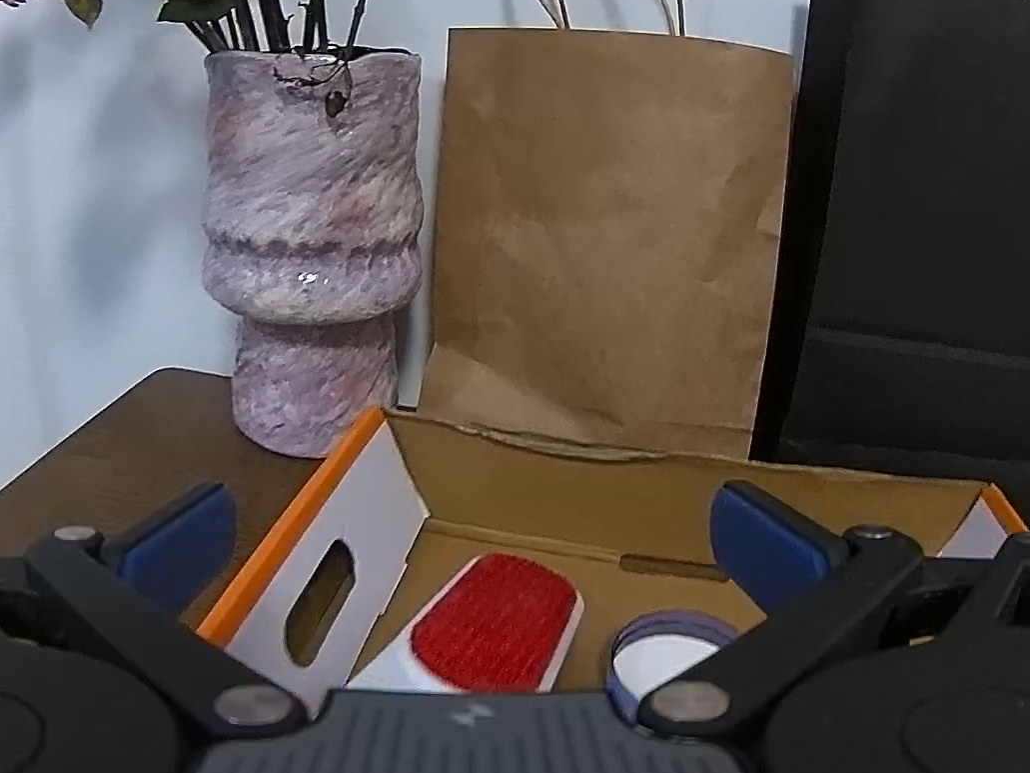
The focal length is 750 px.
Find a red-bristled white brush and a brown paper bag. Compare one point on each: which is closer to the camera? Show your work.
Red-bristled white brush: at (498, 631), depth ≈ 24.7 cm
Brown paper bag: at (608, 202), depth ≈ 40.9 cm
Compare the depths: 24.7 < 40.9
Closer: red-bristled white brush
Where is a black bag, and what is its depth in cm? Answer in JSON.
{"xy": [997, 152], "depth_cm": 31.5}
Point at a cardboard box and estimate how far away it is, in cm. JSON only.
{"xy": [415, 495], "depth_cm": 37.6}
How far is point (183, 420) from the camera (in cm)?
47.4
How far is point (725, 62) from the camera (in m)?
0.379
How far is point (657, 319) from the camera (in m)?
0.409
